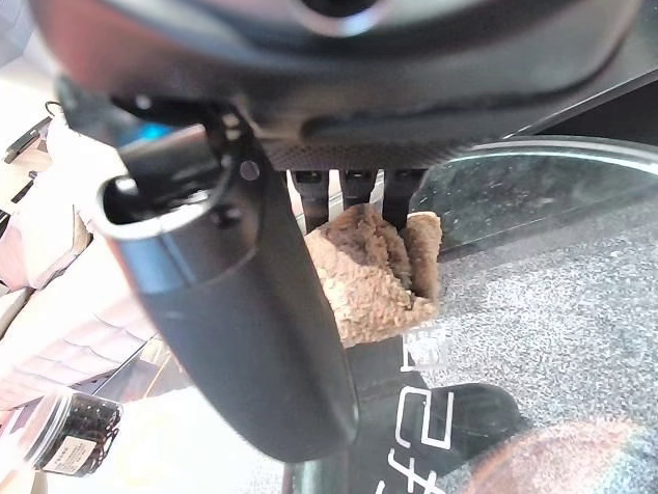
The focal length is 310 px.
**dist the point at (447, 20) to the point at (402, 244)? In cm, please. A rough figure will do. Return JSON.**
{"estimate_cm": 9}

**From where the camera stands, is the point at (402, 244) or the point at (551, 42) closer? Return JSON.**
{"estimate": "point at (551, 42)"}

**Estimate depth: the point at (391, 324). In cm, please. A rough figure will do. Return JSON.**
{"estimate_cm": 11}

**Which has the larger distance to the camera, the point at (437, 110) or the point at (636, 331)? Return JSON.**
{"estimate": "point at (636, 331)"}

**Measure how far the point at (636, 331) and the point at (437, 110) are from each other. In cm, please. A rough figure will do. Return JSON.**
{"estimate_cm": 11}

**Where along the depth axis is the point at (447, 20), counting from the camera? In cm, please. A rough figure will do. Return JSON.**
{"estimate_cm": 4}

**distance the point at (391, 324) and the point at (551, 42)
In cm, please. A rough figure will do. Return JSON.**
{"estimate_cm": 9}

